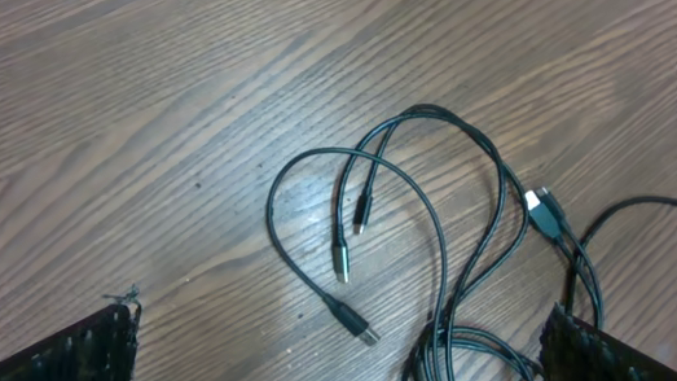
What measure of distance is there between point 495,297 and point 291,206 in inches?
6.88

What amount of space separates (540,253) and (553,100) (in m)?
0.134

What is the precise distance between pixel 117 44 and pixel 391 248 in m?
0.258

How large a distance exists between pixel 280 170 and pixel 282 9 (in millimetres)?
132

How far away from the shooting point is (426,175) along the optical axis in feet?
1.105

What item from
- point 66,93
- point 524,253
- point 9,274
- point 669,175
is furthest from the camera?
point 669,175

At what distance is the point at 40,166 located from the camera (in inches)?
11.61

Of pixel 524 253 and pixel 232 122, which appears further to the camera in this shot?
pixel 524 253

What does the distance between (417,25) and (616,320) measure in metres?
0.297

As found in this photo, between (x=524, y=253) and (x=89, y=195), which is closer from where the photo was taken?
(x=89, y=195)

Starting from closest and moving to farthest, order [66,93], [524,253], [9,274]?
[9,274] < [66,93] < [524,253]

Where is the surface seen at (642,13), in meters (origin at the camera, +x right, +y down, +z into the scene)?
(0.292, -0.169, 0.392)

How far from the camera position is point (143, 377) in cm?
28.7

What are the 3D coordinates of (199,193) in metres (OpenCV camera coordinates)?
(-0.101, 0.002, 0.308)

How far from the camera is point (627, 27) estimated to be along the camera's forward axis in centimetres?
38.7

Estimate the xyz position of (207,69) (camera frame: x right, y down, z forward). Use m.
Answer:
(-0.100, -0.093, 0.321)

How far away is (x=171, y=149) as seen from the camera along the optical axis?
30.9 centimetres

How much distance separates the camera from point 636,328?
1.138 feet

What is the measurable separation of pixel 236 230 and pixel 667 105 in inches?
15.82

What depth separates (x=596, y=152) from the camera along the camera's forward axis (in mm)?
363

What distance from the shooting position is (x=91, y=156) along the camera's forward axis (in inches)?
11.84

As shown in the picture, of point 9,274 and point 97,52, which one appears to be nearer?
point 9,274

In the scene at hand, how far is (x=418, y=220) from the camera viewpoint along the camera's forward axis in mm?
331
